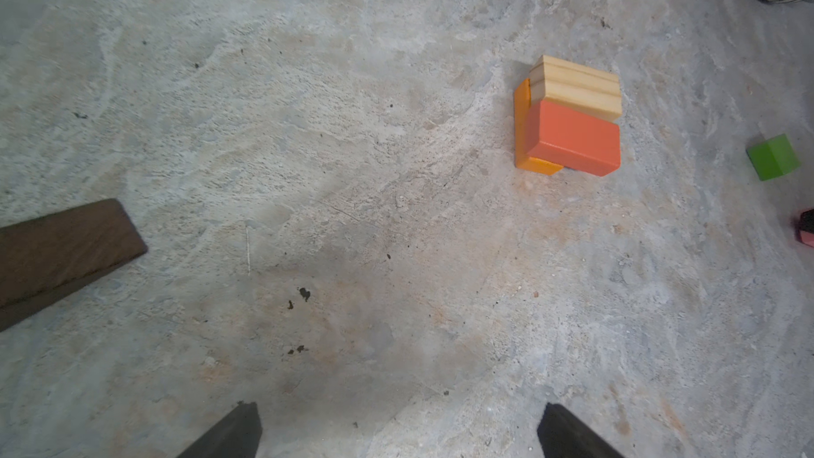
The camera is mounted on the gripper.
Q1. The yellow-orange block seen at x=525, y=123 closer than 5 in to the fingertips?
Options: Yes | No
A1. No

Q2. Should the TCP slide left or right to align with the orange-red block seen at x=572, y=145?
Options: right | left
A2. right

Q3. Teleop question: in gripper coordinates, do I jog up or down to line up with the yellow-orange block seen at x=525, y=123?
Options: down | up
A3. up

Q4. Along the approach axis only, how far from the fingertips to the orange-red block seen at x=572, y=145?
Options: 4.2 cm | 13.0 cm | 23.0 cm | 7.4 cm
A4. 13.0 cm

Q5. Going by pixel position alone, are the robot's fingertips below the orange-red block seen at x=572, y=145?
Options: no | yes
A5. yes

